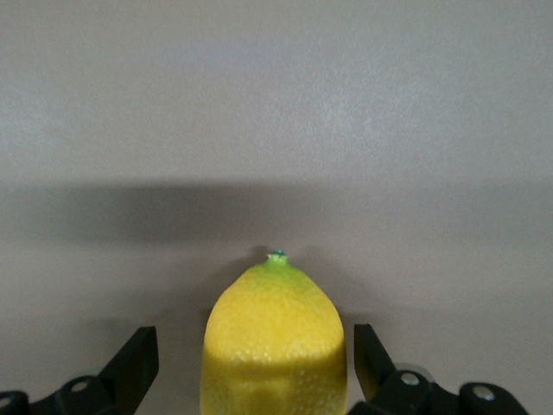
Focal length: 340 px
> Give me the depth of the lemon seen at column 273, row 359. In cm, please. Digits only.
11.6
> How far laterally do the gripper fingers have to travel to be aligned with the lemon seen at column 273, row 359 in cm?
0.9 right
